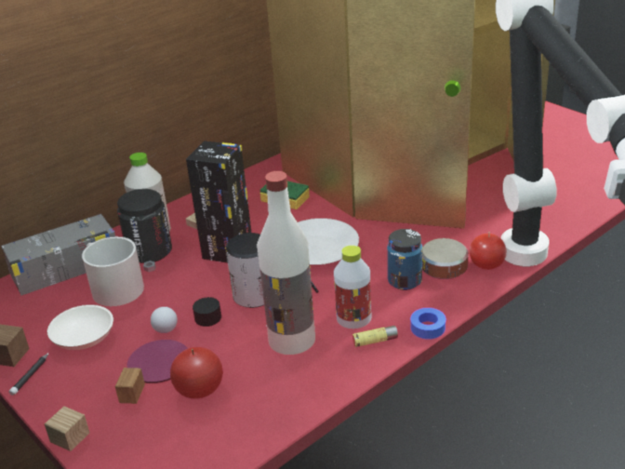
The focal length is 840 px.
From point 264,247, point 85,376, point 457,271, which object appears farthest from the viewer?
point 457,271

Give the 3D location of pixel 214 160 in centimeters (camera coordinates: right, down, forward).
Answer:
(-16.7, -12.6, 143.7)

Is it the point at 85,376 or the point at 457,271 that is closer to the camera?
the point at 85,376

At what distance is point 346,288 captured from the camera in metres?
1.33

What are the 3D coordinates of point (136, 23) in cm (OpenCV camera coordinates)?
(-32.6, -39.0, 156.8)

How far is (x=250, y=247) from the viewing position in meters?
1.39

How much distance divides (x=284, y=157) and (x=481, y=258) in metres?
0.54

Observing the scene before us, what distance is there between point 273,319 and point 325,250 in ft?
0.95

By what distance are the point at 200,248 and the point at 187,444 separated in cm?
49.0

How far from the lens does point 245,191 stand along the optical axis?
1.52 meters

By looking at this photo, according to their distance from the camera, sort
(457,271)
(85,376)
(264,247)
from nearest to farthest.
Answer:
(264,247), (85,376), (457,271)

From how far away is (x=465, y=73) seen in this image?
1.42 m

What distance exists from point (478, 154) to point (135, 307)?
0.81m

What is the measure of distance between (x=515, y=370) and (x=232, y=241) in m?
1.49

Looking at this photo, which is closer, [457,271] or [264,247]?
[264,247]

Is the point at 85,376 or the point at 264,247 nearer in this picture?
the point at 264,247

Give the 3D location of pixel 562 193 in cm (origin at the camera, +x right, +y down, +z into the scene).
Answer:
(50.8, -8.4, 168.1)

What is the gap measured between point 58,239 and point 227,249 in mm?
343

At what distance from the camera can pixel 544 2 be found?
51.43 inches

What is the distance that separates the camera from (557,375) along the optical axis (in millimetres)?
2579

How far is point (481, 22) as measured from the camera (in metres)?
1.66

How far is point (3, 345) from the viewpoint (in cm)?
132.3

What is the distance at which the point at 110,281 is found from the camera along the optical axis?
1.43m
